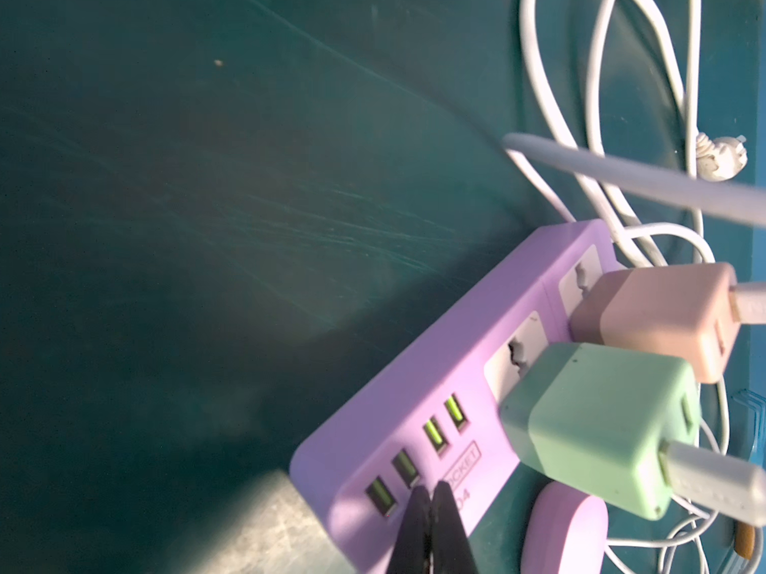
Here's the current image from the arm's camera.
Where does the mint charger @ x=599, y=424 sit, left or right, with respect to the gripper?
Right.
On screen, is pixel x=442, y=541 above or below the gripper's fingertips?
Below.
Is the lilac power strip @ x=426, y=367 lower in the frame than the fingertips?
No.
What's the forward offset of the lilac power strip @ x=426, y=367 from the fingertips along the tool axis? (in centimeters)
3.0 centimeters.
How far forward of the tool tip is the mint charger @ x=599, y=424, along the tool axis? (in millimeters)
9 millimeters.
